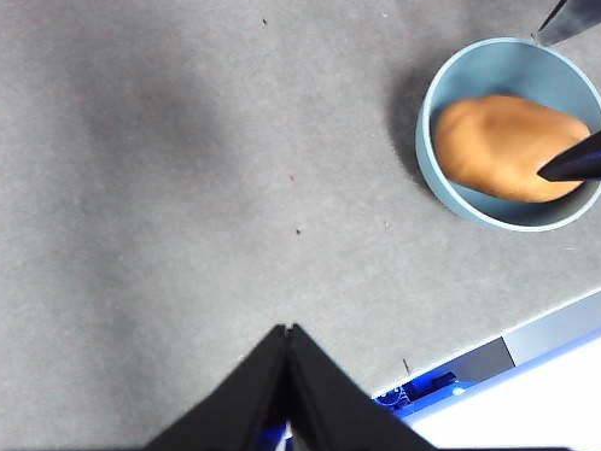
Question: Verify: point (263, 443) has smaller depth from the camera than the orange-brown potato located at (503, 146).
A: Yes B: No
Answer: A

Question: Estimate the distance from the camera to point (73, 264).
A: 32.6 centimeters B: 54.7 centimeters C: 19.4 centimeters
Answer: A

Question: What's the depth of point (419, 264) in this frame?
A: 36.2 centimeters B: 16.9 centimeters
Answer: A

Question: How far would I have to move to get from point (229, 258) to the orange-brown potato located at (503, 146) in a straight line?
A: 9.0 centimeters B: 17.8 centimeters
Answer: B

Question: Let me know the depth of point (229, 258).
A: 18.4 centimeters B: 34.2 centimeters
Answer: B

Question: Tell me how far it is between point (419, 264) and point (73, 264).
A: 74.7 centimeters B: 138.4 centimeters C: 21.8 centimeters D: 40.3 centimeters
Answer: C

